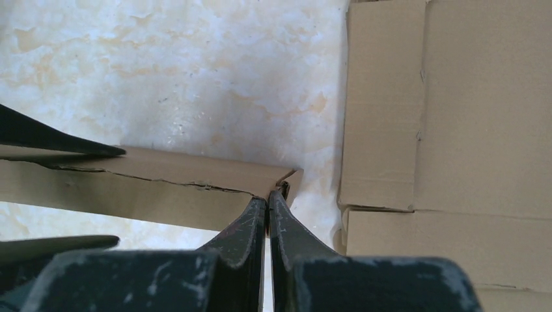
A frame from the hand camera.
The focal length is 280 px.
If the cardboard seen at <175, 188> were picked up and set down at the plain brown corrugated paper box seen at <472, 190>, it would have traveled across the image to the right.
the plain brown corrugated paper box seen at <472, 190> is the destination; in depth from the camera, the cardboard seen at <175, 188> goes farther
